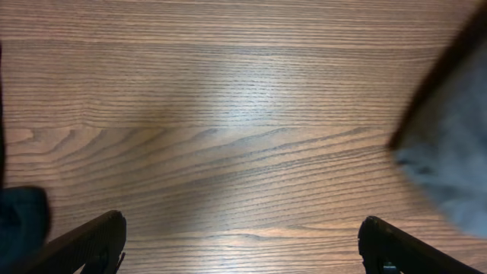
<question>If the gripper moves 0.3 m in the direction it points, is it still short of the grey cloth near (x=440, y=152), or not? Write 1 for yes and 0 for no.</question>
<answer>0</answer>
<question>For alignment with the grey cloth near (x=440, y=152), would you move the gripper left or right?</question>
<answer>right</answer>
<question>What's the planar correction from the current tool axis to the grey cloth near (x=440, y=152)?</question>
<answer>right 0.225 m, down 0.067 m</answer>
